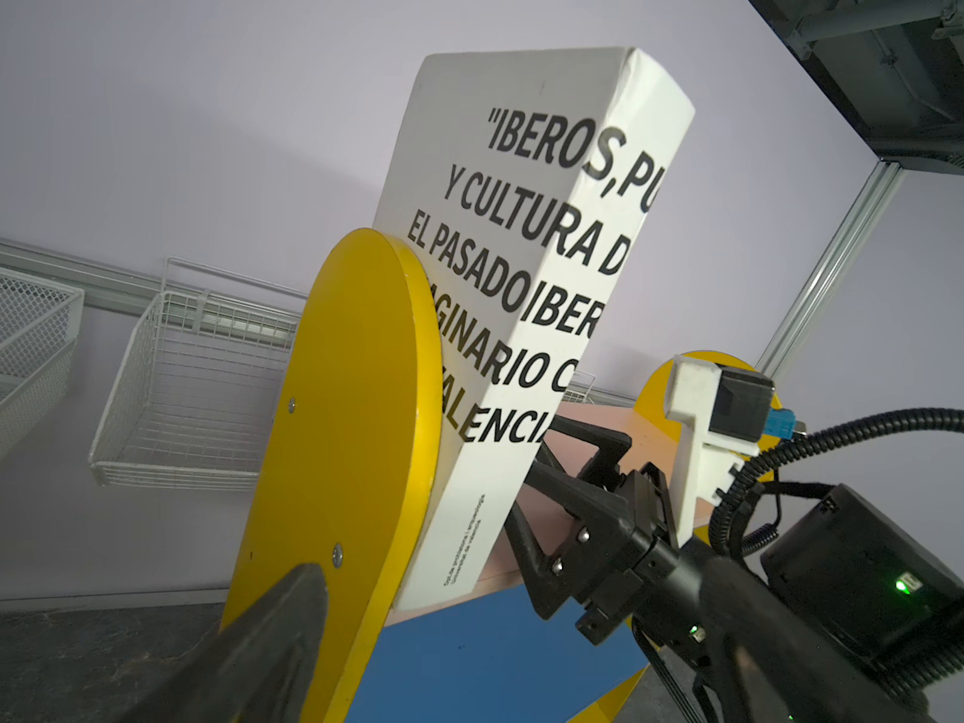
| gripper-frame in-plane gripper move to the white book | 1.4 cm to the right, 8.7 cm up |
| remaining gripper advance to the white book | 9.6 cm |
